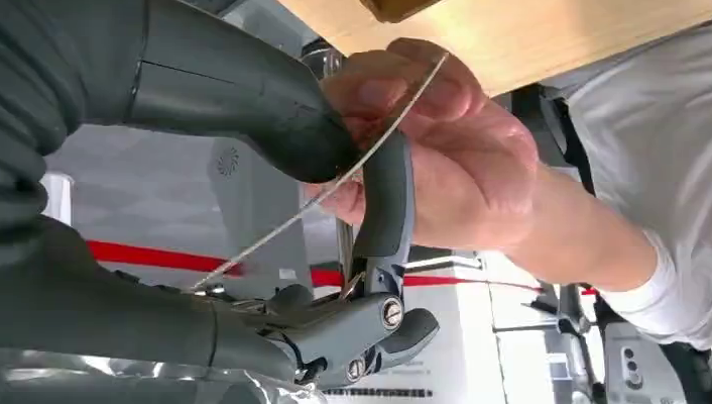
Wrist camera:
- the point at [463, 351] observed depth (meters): 4.52
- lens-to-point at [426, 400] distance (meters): 4.63
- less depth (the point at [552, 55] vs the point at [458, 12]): point at [458, 12]
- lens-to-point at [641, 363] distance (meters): 1.41
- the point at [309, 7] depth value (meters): 0.39
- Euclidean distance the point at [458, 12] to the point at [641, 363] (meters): 1.47
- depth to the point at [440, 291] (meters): 4.81
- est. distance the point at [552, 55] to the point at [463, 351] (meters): 4.47
